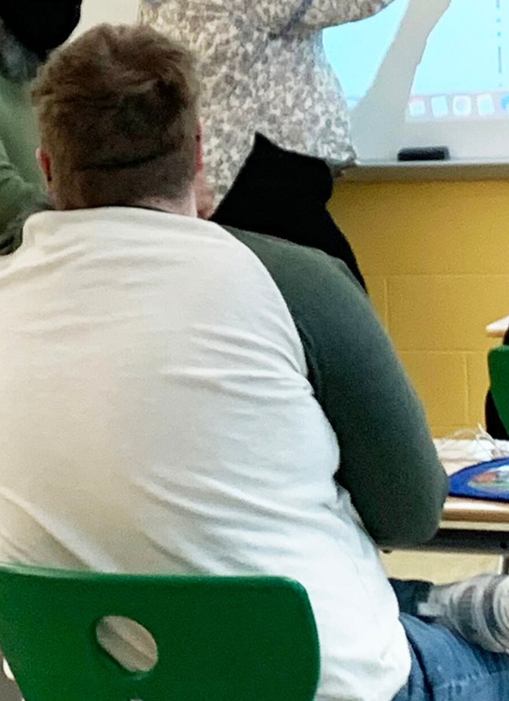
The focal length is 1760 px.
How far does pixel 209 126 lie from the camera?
447 cm

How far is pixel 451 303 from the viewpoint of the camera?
4.96m

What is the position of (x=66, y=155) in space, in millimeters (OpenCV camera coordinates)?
(-177, -184, 1663)

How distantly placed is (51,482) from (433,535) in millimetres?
493

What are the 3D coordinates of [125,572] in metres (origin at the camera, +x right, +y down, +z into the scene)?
(-0.12, 0.20, 1.59)

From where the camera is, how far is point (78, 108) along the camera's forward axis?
1638 millimetres

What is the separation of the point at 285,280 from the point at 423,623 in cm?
43

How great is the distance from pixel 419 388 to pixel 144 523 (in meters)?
3.48

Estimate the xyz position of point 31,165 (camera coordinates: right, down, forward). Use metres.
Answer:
(-0.29, -0.24, 2.33)

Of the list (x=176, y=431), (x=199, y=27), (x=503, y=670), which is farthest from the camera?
(x=199, y=27)

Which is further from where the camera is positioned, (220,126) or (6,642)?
(220,126)

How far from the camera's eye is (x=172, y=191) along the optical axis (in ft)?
5.44

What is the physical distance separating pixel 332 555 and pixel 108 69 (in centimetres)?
50

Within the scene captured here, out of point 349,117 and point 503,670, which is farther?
point 349,117

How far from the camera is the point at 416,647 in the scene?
177cm

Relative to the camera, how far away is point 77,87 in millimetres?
1642

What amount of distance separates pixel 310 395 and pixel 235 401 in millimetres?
97

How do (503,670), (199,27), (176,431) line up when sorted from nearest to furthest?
(176,431), (503,670), (199,27)

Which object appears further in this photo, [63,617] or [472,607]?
[472,607]

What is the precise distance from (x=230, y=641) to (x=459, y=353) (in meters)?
3.50

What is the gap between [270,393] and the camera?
1593 millimetres

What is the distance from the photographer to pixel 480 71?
15.8ft

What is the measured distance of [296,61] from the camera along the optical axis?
14.9 feet
